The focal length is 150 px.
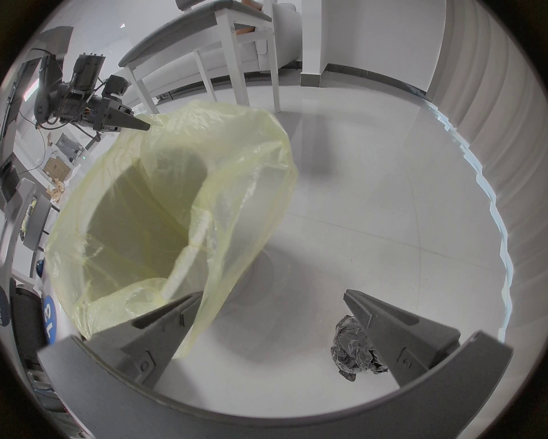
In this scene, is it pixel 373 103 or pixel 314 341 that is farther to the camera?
pixel 373 103

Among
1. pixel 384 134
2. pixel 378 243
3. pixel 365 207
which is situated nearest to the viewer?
pixel 378 243

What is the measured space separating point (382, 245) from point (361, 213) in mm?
93

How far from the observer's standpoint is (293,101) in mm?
684

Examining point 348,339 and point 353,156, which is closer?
point 348,339

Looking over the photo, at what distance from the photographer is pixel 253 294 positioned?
287 mm

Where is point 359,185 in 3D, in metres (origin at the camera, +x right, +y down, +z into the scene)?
(0.244, -0.099, 0.384)

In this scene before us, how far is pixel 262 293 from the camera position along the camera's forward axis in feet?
0.940

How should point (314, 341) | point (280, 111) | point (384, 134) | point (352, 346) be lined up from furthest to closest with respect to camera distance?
point (280, 111) → point (384, 134) → point (314, 341) → point (352, 346)

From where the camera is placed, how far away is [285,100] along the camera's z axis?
69.6cm

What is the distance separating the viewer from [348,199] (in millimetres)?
367

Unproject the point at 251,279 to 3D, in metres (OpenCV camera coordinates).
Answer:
(-0.049, 0.127, 0.302)

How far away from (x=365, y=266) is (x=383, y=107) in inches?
38.97

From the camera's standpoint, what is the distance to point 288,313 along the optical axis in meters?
0.263

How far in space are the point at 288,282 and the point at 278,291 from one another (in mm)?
28

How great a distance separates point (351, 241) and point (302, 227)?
119mm

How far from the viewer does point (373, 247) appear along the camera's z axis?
302 millimetres

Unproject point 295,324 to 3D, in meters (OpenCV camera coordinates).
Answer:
(0.041, 0.205, 0.252)

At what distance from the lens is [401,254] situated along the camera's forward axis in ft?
0.932

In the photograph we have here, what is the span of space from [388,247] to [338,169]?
0.262 metres

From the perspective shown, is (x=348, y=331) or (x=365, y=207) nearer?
(x=348, y=331)

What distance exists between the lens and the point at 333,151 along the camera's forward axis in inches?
18.04

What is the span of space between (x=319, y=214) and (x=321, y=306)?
0.208m
